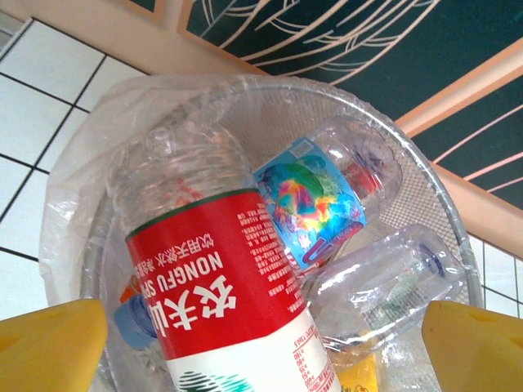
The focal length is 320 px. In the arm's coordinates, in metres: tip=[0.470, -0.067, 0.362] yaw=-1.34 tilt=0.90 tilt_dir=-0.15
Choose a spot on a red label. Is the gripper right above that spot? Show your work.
Red label: at (218, 285)
Going straight down, the gripper lands at: (239, 315)
Gap right in the picture ≈ -0.007 m
Gap up in the picture ≈ 0.010 m
Picture right, in the arm's axes = (cos(yaw), sin(yaw)) = (cos(-1.34), sin(-1.34)) = (0.229, -0.973)
Picture up, in the arm's axes = (-sin(yaw), cos(yaw)) = (0.973, 0.229)
Move = gap right * picture right + gap up * picture up = -0.007 * (0.229, -0.973) + 0.010 * (0.973, 0.229) = (0.008, 0.009) m
New position = tip + move = (0.470, -0.067) + (0.008, 0.009) = (0.478, -0.058) m
Length of the move = sqrt(0.008^2 + 0.009^2) = 0.012 m
Lined up (within 0.02 m)? 0.012 < 0.02, so yes
